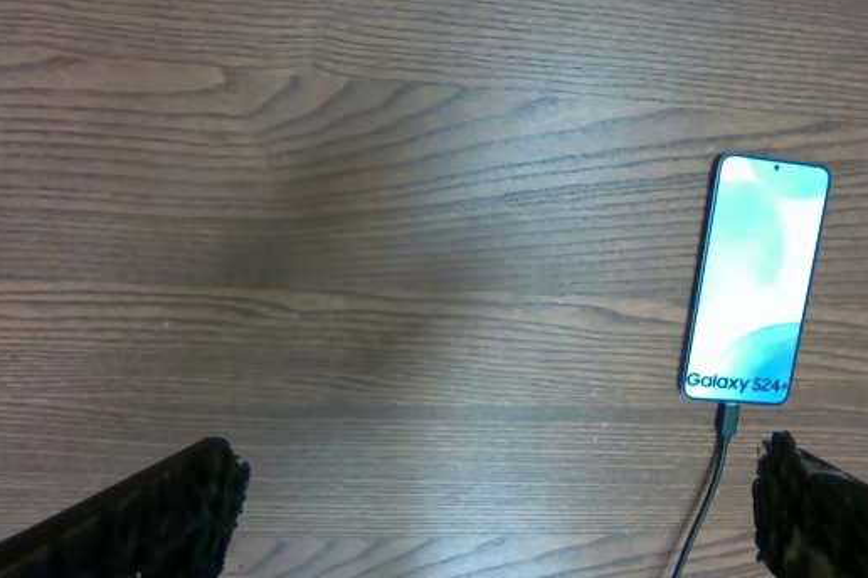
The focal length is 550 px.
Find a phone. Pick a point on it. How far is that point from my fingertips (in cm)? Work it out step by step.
Where the fingertips would meet: at (500, 470), depth ≈ 9.5 cm
Phone: at (767, 192), depth ≈ 33.6 cm
Ahead = object depth − fingertip depth = 33.6 − 9.5 = 24.1 cm
Right of the fingertips ≈ 16.3 cm
Down from the fingertips ≈ -8.6 cm
Total distance = √(ahead² + right² + down²) = √(24.1² + 16.3² + (-8.6)²) = 30.3 cm
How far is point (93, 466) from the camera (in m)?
0.324
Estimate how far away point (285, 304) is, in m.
0.322
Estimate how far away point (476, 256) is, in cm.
33.1
